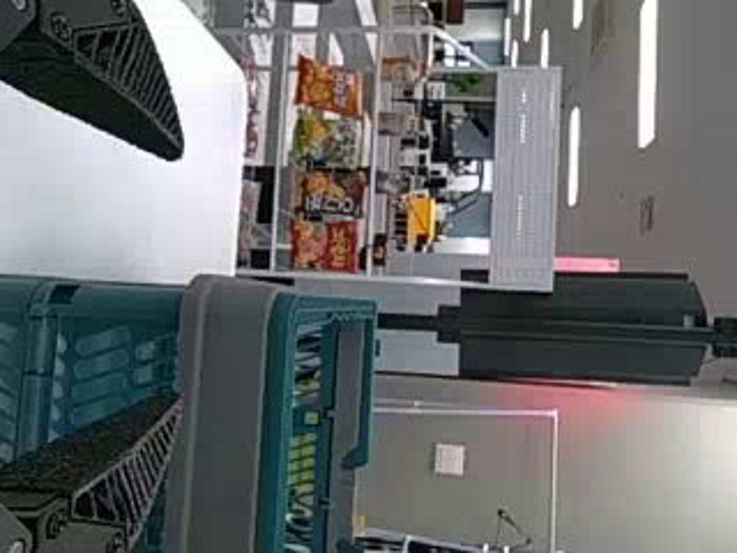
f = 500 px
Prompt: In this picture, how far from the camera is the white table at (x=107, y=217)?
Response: about 0.50 meters

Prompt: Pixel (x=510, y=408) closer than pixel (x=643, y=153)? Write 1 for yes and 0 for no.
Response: 1

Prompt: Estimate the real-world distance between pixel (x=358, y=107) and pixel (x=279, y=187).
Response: about 0.38 meters

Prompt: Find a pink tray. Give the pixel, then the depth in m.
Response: no pink tray visible

